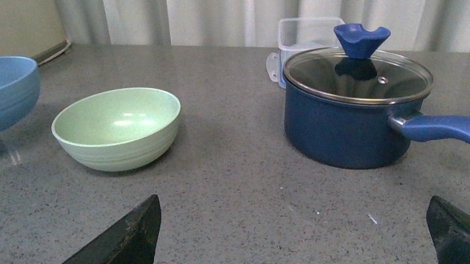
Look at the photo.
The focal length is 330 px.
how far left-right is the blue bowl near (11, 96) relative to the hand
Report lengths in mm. 289mm to the left
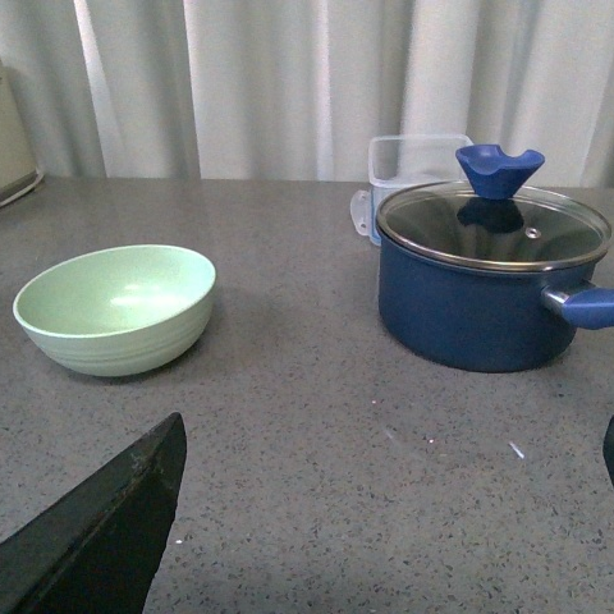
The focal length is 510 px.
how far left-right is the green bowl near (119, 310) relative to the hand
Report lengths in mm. 194mm to the left
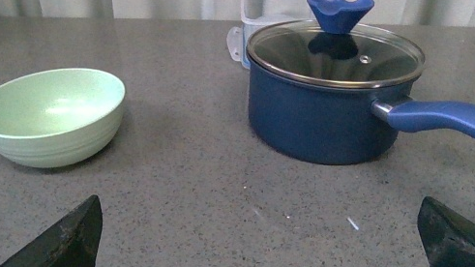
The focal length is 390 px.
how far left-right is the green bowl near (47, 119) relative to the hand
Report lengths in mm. 197mm to the left
